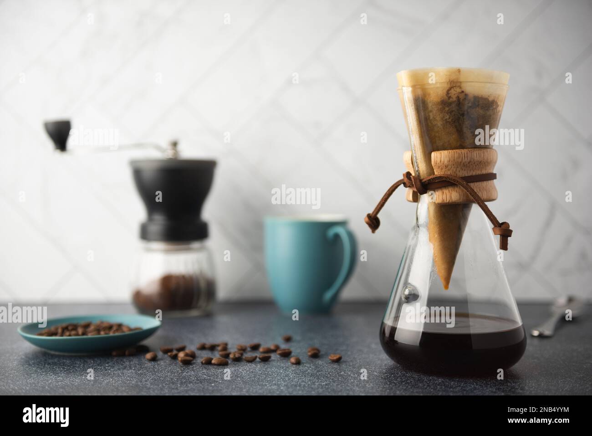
Judging from the image, the conical paper filter at pixel (448, 128) is about 15.3 cm long.
In real life, the teal saucer at pixel (92, 341) is about 10.4 cm long.
The estimated width of the glass carafe at pixel (456, 309) is 9.0 cm.
The distance from the camera to the leather cord tie at pixel (443, 183) is 57.6 cm.
As the crow flies, the teal saucer at pixel (92, 341) to the glass carafe at pixel (456, 309) is 27.4 cm.
